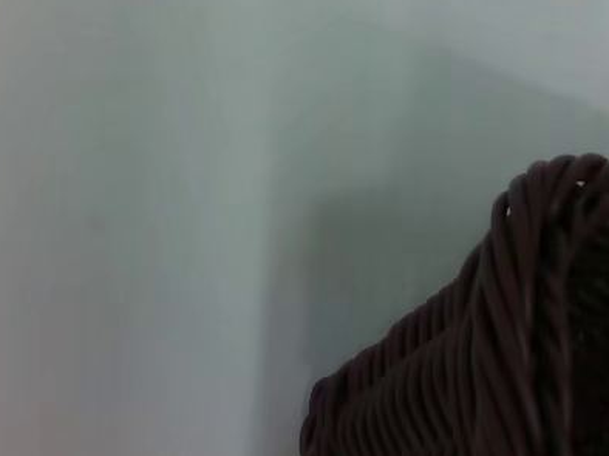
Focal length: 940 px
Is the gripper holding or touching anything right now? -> Nothing that can be seen
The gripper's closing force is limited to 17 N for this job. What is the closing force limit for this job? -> 17 N
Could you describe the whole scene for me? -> A dark brown object with a ropelike, woven-looking surface fills the lower right corner. The rest of the view is a plain, pale grey-green surface with soft shadows across it. The picture is dim and slightly blurry.
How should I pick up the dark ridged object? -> Grip it gently by its rim so the woven-looking strands aren't crushed or pulled loose.
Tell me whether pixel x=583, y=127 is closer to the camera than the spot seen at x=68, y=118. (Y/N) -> N
